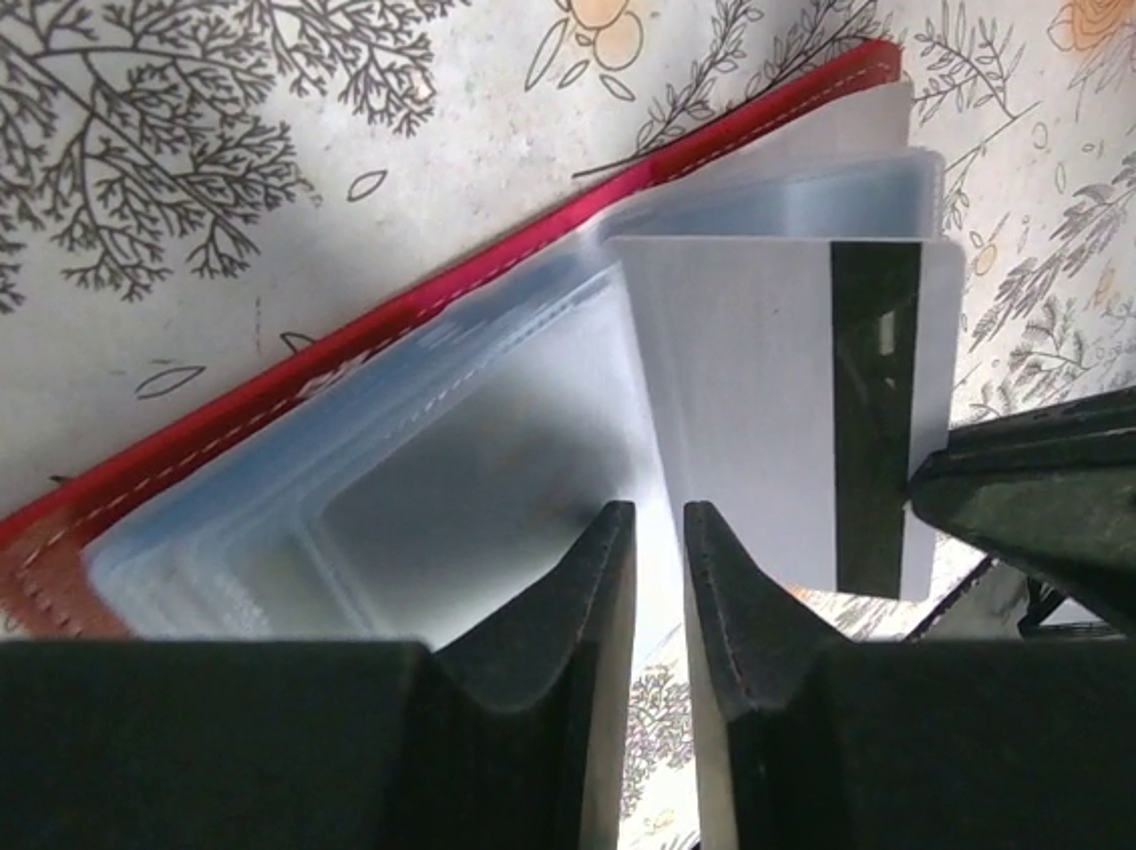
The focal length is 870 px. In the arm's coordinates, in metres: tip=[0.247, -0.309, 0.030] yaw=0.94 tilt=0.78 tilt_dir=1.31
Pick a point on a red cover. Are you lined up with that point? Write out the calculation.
Red cover: at (27, 551)
Going straight down, the gripper lands at: (630, 484)
Gap right in the picture ≈ -0.081 m
Gap up in the picture ≈ 0.030 m (measured parallel to the ground, though from here the point appears below the landing spot)
Picture right, in the arm's axes = (cos(yaw), sin(yaw)) = (cos(0.94), sin(0.94)) = (0.590, 0.808)
Picture up, in the arm's axes = (-sin(yaw), cos(yaw)) = (-0.808, 0.590)
Move = gap right × picture right + gap up × picture up = -0.081 × (0.590, 0.808) + 0.030 × (-0.808, 0.590) = (-0.072, -0.048) m
Goal = tip + move = (0.247, -0.309) + (-0.072, -0.048) = (0.175, -0.357) m
Length of the move = √((-0.072)² + (-0.048)²) = 0.087 m
Lined up (within 0.02 m)? 0.087 ≥ 0.02, so no
